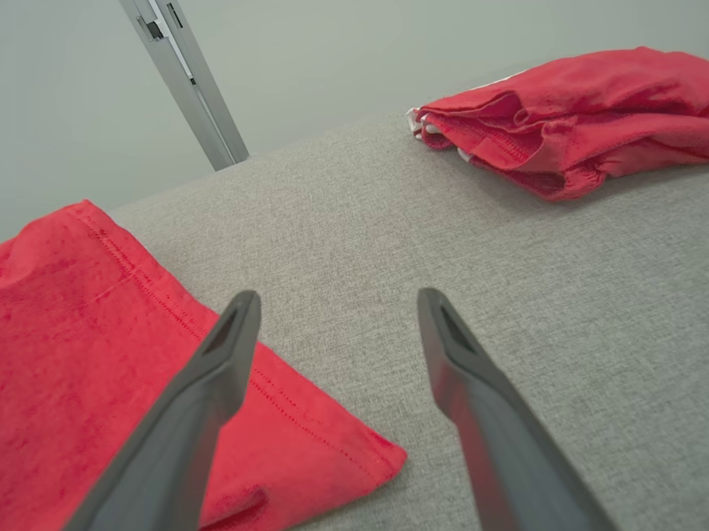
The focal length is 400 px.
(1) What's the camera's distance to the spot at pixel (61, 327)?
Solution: About 188 millimetres.
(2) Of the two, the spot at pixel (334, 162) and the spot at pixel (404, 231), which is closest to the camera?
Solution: The spot at pixel (404, 231).
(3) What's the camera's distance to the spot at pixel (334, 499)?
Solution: About 134 millimetres.
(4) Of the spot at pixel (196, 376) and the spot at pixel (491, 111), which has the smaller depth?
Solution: The spot at pixel (196, 376).
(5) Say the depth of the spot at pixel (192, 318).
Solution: About 211 millimetres.
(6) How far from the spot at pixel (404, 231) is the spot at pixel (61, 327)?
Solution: About 191 millimetres.
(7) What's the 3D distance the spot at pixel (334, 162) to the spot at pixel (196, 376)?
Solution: About 275 millimetres.
